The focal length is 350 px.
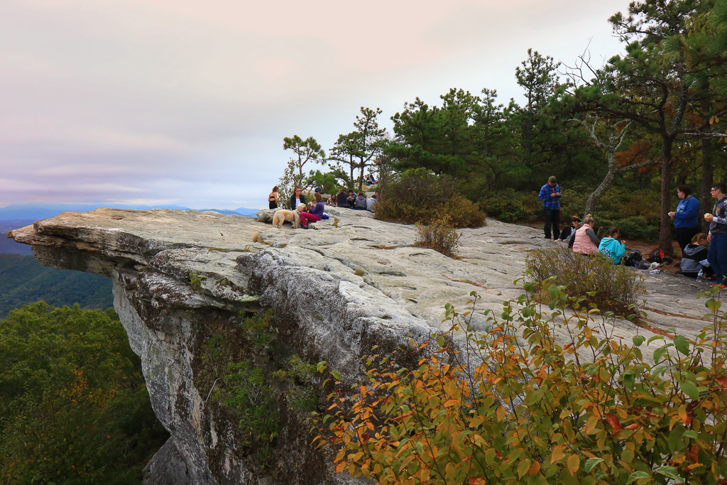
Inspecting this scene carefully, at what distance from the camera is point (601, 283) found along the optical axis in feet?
15.7

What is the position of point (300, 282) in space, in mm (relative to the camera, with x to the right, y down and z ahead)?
(-908, 585, 5070)

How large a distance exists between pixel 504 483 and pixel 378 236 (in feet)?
26.9

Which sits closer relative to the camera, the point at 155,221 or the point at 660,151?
the point at 155,221

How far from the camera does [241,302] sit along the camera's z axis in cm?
595

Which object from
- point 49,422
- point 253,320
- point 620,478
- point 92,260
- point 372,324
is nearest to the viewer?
point 620,478

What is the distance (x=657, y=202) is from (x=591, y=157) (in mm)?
5254

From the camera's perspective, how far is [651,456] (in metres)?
1.42

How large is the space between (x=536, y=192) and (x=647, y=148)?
222 inches

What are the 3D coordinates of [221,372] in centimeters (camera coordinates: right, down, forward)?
(-243, 223, 602)

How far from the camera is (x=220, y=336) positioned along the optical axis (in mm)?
6246

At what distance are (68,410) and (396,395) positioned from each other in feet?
70.7

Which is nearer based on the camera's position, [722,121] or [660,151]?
[722,121]

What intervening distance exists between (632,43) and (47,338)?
33.6 m

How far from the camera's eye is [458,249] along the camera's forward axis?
9.22 meters

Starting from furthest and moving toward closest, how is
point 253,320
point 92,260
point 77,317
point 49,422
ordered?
1. point 77,317
2. point 49,422
3. point 92,260
4. point 253,320

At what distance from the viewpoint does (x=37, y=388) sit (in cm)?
2061

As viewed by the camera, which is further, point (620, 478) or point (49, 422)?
point (49, 422)

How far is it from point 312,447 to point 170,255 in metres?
4.89

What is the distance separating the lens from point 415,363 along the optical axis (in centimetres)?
334

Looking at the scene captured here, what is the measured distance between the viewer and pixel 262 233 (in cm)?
939

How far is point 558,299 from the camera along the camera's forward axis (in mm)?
1775

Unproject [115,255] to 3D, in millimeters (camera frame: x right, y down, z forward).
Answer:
(-5792, 298, 8188)
